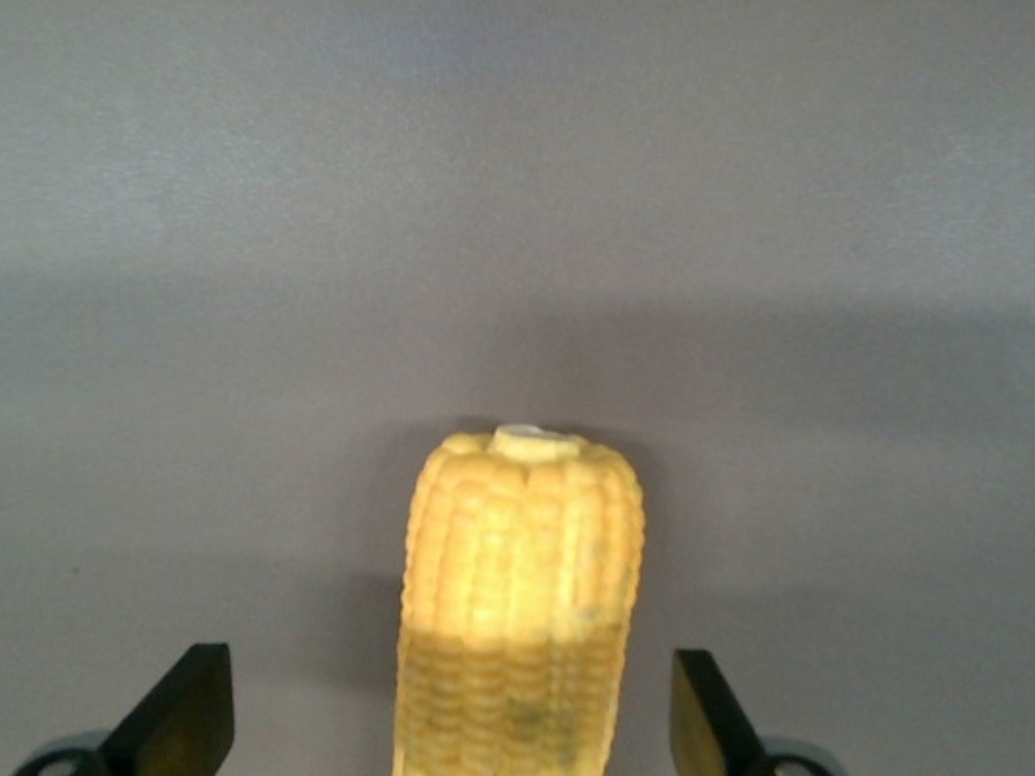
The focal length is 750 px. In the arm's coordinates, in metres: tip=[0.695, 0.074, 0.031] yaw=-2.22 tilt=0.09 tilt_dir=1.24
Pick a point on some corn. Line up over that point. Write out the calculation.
Corn: pixel (513, 604)
Where the gripper would land: (458, 666)
Error right in the image: about 0.013 m
Error up in the image: about 0.019 m
Image right, in the arm's axes = (cos(yaw), sin(yaw)) = (cos(-2.22), sin(-2.22)) = (-0.605, -0.797)
Image up, in the arm's axes = (-sin(yaw), cos(yaw)) = (0.797, -0.605)
Move = error right * image right + error up * image up = 0.013 * (-0.605, -0.797) + 0.019 * (0.797, -0.605) = (0.007, -0.022) m
Target = tip + move = (0.695, 0.074) + (0.007, -0.022) = (0.702, 0.052) m
Distance to move = sqrt(0.007^2 + (-0.022)^2) = 0.023 m
Lined up already (within 0.02 m)? 0.023 >= 0.02, so no
